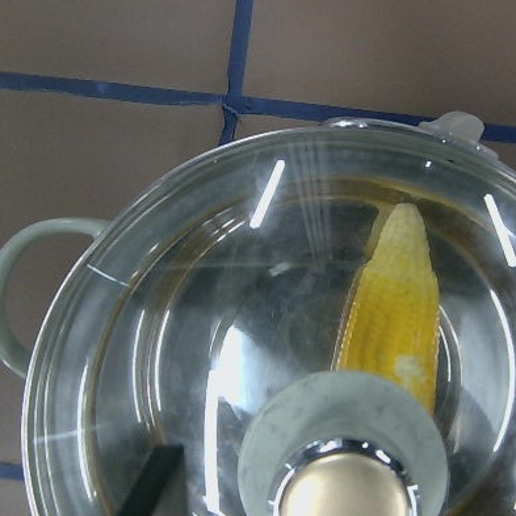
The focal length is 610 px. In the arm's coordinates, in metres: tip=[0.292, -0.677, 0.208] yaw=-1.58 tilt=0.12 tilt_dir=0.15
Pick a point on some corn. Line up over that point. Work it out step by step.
Corn: at (390, 328)
Spot straight below the gripper: (351, 431)
Offset right in the picture ≈ 0.022 m
Offset up in the picture ≈ 0.017 m
Picture right, in the arm's axes = (cos(yaw), sin(yaw)) = (cos(-1.58), sin(-1.58)) = (-0.009, -1.000)
Picture up, in the arm's axes = (-sin(yaw), cos(yaw)) = (1.000, -0.009)
Move = offset right · picture right + offset up · picture up = 0.022 · (-0.009, -1.000) + 0.017 · (1.000, -0.009) = (0.017, -0.022) m
Target = tip + move = (0.292, -0.677) + (0.017, -0.022) = (0.309, -0.699) m
Distance to move = √(0.017² + (-0.022)²) = 0.028 m
Lined up already (within 0.02 m)? 0.028 ≥ 0.02, so no
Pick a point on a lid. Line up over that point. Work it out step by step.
Lid: at (230, 286)
Spot straight below the gripper: (351, 431)
Offset right in the picture ≈ -0.055 m
Offset up in the picture ≈ 0.035 m
Picture right, in the arm's axes = (cos(yaw), sin(yaw)) = (cos(-1.58), sin(-1.58)) = (-0.009, -1.000)
Picture up, in the arm's axes = (-sin(yaw), cos(yaw)) = (1.000, -0.009)
Move = offset right · picture right + offset up · picture up = -0.055 · (-0.009, -1.000) + 0.035 · (1.000, -0.009) = (0.035, 0.055) m
Target = tip + move = (0.292, -0.677) + (0.035, 0.055) = (0.327, -0.622) m
Distance to move = √(0.035² + 0.055²) = 0.065 m
Lined up already (within 0.02 m)? 0.065 ≥ 0.02, so no
